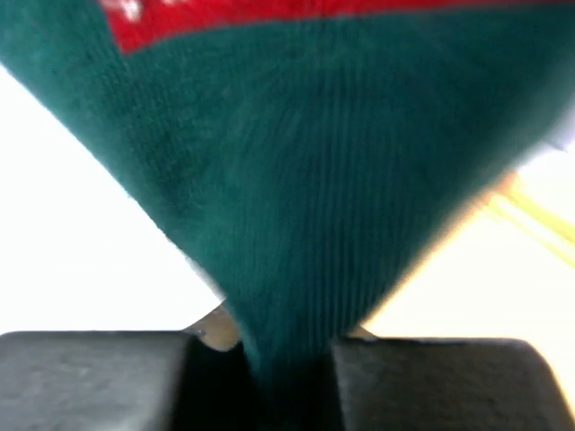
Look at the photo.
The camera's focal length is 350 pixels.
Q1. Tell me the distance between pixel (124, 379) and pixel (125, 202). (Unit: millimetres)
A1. 351

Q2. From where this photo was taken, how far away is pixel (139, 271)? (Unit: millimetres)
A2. 303

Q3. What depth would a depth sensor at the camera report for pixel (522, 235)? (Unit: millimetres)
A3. 325

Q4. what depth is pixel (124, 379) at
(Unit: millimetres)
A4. 31

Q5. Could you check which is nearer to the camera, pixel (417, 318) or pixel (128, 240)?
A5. pixel (417, 318)

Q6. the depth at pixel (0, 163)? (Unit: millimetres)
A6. 324

